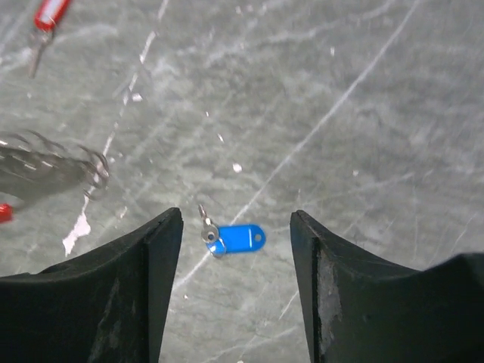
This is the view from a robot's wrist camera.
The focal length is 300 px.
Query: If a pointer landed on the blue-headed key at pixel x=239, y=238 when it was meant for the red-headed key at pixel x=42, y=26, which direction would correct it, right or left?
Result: Left.
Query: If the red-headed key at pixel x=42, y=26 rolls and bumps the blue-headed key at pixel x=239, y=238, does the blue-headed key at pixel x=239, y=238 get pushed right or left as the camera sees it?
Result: Right.
